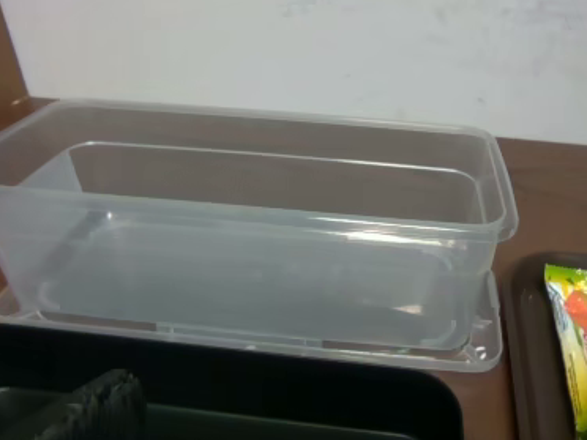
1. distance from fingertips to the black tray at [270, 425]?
20 centimeters
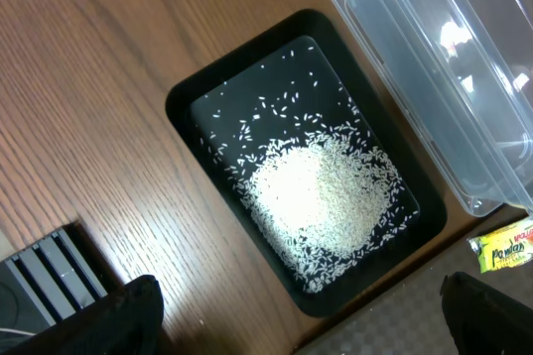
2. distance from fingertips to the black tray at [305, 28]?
32 centimeters
